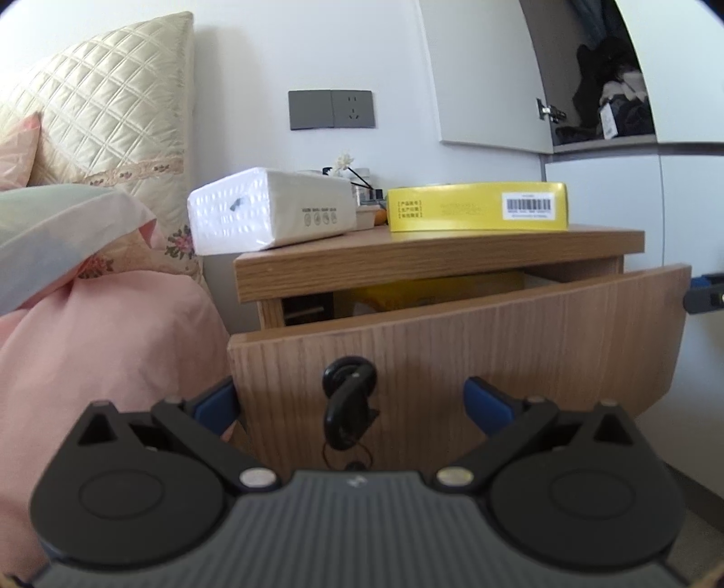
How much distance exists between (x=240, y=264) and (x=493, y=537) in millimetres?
173

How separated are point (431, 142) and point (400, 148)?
3.05 inches

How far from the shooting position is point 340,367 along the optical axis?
0.127 meters

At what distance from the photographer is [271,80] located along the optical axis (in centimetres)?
53.7

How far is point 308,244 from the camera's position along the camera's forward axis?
0.233m

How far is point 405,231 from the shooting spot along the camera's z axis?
0.296 meters

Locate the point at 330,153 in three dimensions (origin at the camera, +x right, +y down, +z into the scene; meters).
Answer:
(-0.056, -0.286, 0.605)

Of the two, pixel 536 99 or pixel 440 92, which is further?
pixel 536 99

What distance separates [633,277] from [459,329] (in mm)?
148

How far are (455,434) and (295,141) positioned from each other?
59.2 cm

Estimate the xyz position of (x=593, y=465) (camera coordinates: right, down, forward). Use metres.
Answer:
(0.053, 0.037, 0.055)

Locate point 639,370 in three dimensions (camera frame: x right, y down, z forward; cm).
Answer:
(21.6, 5.4, 18.7)

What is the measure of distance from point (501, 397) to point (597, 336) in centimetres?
11.3

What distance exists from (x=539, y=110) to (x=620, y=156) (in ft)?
0.856

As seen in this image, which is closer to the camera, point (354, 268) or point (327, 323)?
point (327, 323)

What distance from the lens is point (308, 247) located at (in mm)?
209

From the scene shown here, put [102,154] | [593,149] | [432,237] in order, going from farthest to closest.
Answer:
1. [593,149]
2. [102,154]
3. [432,237]

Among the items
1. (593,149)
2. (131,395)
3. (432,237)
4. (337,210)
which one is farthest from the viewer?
(593,149)

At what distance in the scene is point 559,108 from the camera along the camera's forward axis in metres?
0.692

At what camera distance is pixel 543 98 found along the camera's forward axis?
672 millimetres

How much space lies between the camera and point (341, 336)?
0.127m

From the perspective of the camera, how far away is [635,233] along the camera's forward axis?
258 millimetres

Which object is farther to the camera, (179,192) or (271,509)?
(179,192)
